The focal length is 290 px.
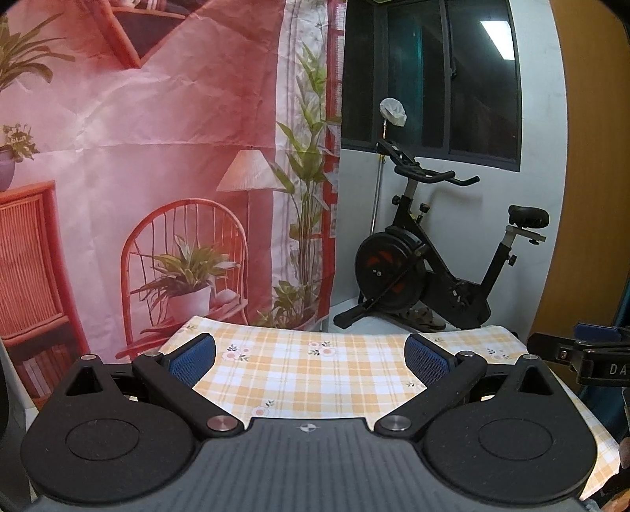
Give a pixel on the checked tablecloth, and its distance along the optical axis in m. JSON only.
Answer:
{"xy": [315, 378], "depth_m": 0.553}

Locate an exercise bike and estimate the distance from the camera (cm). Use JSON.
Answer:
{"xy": [433, 268], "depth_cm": 141.8}

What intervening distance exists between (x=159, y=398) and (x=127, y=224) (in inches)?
24.66

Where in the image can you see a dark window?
[433, 79]

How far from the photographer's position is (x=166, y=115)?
56.4 cm

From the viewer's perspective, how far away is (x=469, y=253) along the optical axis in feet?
4.89

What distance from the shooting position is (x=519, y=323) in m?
1.31

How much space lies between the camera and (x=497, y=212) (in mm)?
1319

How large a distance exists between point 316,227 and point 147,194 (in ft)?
2.26

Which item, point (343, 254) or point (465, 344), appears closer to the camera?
point (465, 344)

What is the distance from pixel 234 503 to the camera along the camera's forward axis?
0.04 m

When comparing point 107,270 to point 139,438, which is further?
point 107,270

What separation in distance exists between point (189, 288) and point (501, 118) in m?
1.74

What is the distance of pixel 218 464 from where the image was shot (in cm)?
4.6

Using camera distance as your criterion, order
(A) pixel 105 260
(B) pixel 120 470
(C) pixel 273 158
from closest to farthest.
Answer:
(B) pixel 120 470 < (A) pixel 105 260 < (C) pixel 273 158

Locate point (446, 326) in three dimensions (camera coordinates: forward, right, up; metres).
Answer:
(1.575, 0.815, -0.353)

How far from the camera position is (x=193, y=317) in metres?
0.75

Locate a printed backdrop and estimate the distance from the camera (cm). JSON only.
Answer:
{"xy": [158, 158], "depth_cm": 58.4}

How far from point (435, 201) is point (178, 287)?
4.855ft

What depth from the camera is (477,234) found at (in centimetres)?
143.5

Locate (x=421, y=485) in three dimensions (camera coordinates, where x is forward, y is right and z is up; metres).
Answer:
(0.040, 0.021, -0.040)
